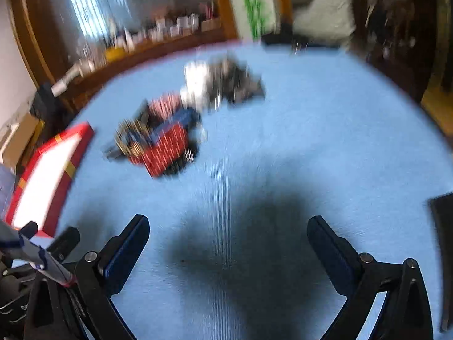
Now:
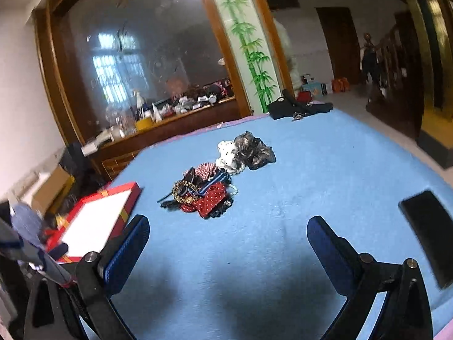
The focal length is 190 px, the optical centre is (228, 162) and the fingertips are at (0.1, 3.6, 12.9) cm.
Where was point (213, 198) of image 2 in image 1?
[167, 149]
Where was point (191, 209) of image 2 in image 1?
[139, 163]
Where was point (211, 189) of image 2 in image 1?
[165, 135]
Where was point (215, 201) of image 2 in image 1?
[169, 153]
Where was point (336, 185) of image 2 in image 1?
[347, 149]
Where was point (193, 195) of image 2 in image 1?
[140, 143]
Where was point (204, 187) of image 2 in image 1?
[156, 131]
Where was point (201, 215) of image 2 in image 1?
[150, 173]
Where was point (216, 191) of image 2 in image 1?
[172, 138]
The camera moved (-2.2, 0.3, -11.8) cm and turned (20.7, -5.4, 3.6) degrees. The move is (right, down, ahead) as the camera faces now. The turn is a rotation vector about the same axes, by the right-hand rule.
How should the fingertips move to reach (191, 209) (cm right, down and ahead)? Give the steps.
In image 1: (139, 163)
Lens distortion: too large to triangulate
Depth by eye ≈ 35.7 cm
Right of the camera ≈ -7.3 cm
Down from the camera ≈ 9.2 cm
Offset = (right, down, depth) - fingertips = (-7.3, 9.2, 35.7) - (0.1, 3.6, 12.9) = (-7.4, 5.6, 22.8) cm
Would the fingertips close on that exact spot? no
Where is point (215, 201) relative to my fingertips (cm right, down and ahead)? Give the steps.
In image 1: (169, 153)
Lens distortion: small
Without the rotation = (169, 153) rotated by (-20.7, 5.4, -3.6) degrees = (187, 226)
Disparity in x = 187 - 215 = -28 px
Pixels from centre = 187 - 228 = -41 px
Depth = (focal length · move right - pixels from centre · move ahead) / disparity = (190 · (-2.2) - (-41) · (-11.8)) / (-28) = (-418 - 483.8) / (-28) = -901.8 / (-28) = 32.2 cm
Right of the camera ≈ -2.4 cm
Down from the camera ≈ 6.7 cm
Offset = (right, down, depth) - fingertips = (-2.4, 6.7, 32.2) - (0.1, 3.6, 12.9) = (-2.5, 3.1, 19.3) cm
Would the fingertips close on that exact spot? no
